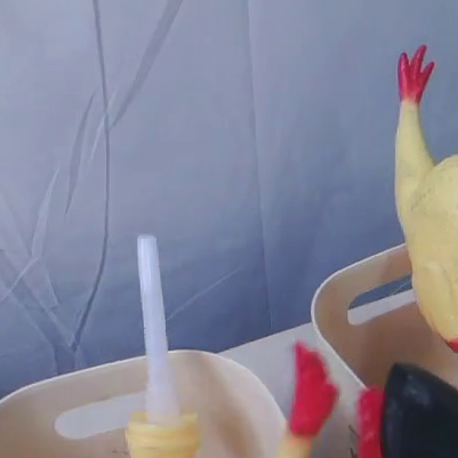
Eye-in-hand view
Tell the distance of the fingers tips to the tube chicken @ (160, 456). Reply in plain English.
Straight-line range from the fingertips to the tube chicken @ (160, 456): 0.214 metres.

